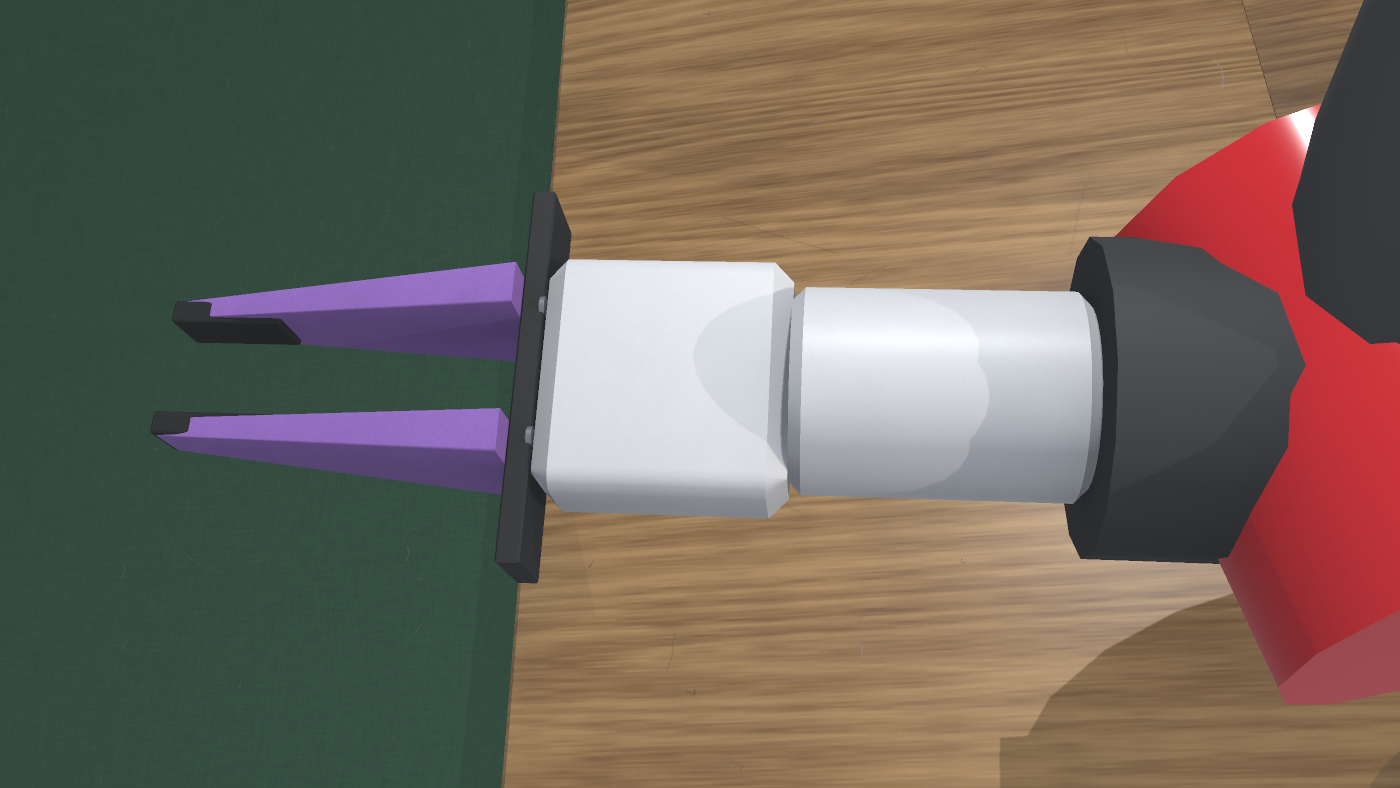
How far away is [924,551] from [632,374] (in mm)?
206

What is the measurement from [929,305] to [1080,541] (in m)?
0.070

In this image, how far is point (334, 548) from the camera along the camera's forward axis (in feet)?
4.705

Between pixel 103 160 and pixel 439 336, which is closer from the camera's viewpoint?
pixel 439 336

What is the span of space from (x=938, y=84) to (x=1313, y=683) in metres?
0.344

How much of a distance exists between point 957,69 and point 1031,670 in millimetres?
262

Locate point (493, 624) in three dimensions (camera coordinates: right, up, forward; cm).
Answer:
(-20.3, -22.7, 135.4)

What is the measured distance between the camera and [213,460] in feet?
4.984

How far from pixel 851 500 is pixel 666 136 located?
19.5cm

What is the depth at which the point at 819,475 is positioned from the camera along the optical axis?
1.063 feet

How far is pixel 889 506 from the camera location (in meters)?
0.511

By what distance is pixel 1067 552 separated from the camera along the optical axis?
48.8 cm

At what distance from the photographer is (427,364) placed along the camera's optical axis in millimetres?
1508

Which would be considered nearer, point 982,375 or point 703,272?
point 982,375

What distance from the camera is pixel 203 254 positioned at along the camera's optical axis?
165.5 centimetres

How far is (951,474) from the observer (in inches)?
12.58

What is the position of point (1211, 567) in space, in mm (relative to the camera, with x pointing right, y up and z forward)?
(176, -60, 474)

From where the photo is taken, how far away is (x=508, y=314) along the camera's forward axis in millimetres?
340

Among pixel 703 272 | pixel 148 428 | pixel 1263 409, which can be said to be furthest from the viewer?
pixel 148 428

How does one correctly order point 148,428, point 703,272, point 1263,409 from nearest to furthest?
point 1263,409, point 703,272, point 148,428

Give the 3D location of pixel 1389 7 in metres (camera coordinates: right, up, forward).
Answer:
(0.136, 0.076, 0.272)

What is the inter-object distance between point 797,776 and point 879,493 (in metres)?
0.183

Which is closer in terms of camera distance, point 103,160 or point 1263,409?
point 1263,409
